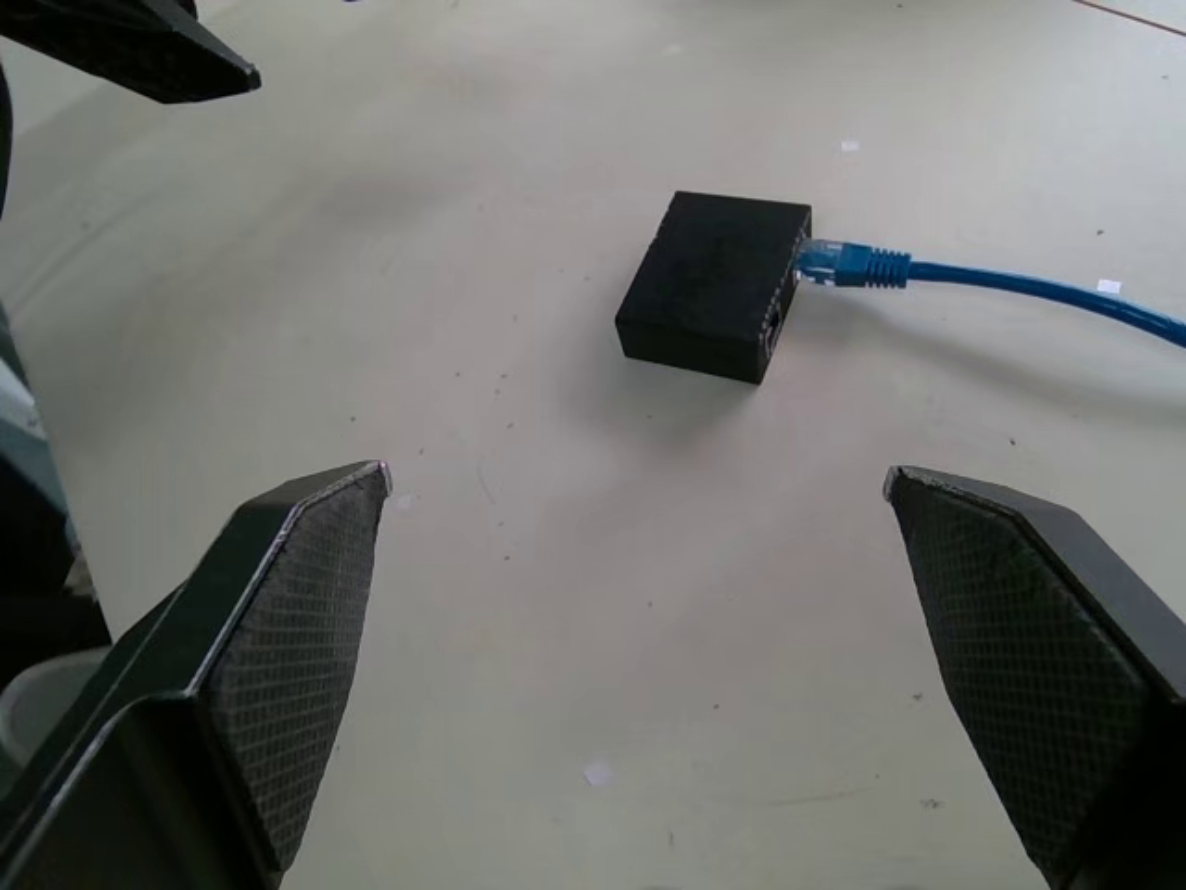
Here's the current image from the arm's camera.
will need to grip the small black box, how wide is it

45 mm

